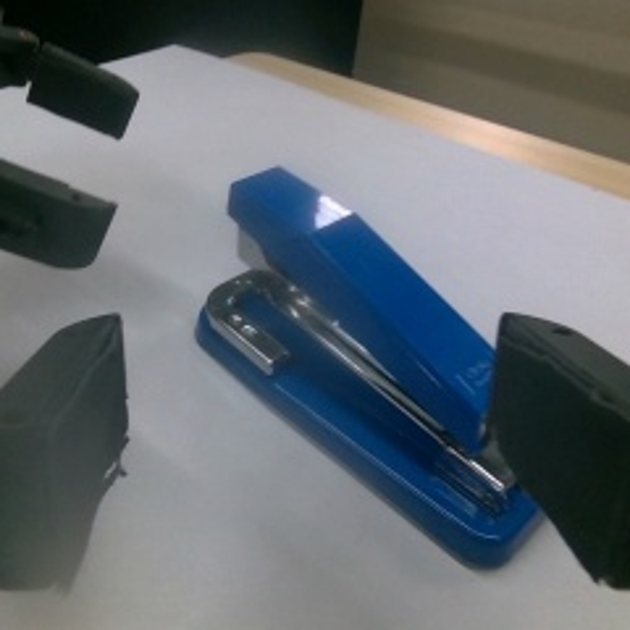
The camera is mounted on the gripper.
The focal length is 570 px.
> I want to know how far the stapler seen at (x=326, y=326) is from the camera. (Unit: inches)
7.4 inches.
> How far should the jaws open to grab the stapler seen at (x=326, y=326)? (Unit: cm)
5.9 centimetres.
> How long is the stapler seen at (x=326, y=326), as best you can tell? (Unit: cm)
11.7 centimetres.
